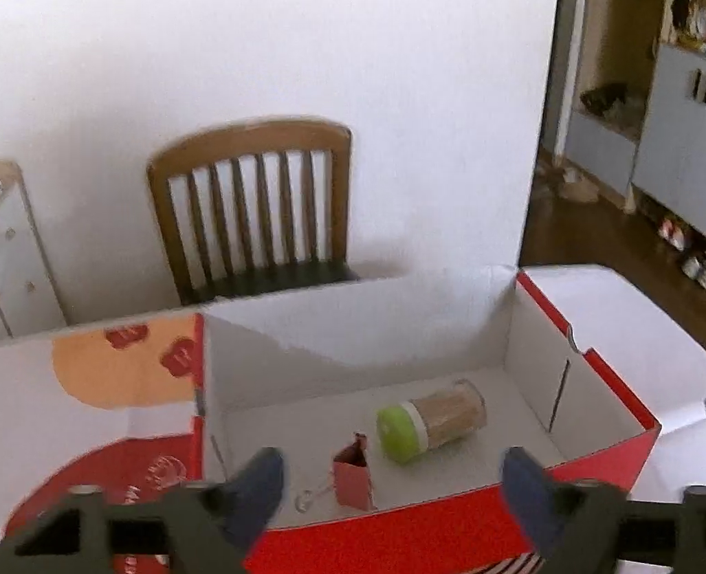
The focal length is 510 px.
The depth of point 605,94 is 2.60 m.
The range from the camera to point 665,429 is 0.40 m.
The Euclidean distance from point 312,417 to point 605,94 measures 2.91 m.
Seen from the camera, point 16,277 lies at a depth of 0.91 m.
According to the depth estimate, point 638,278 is 2.00 m from the camera.
